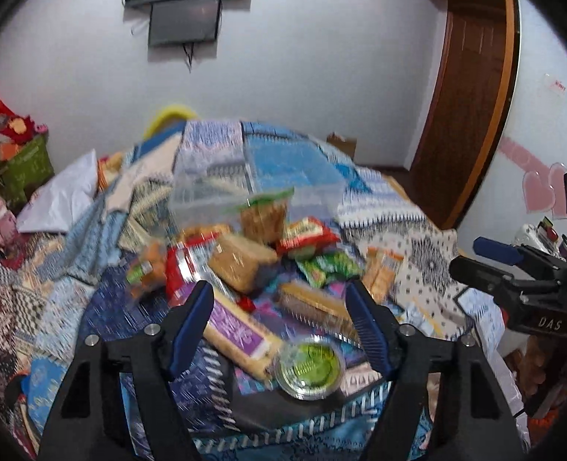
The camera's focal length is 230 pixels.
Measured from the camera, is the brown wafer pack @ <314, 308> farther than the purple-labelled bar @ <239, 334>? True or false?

True.

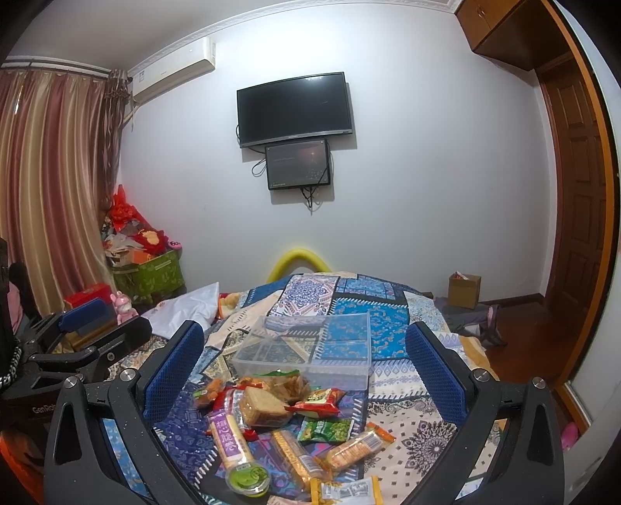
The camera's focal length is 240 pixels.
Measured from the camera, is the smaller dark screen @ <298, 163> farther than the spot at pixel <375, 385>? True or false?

True.

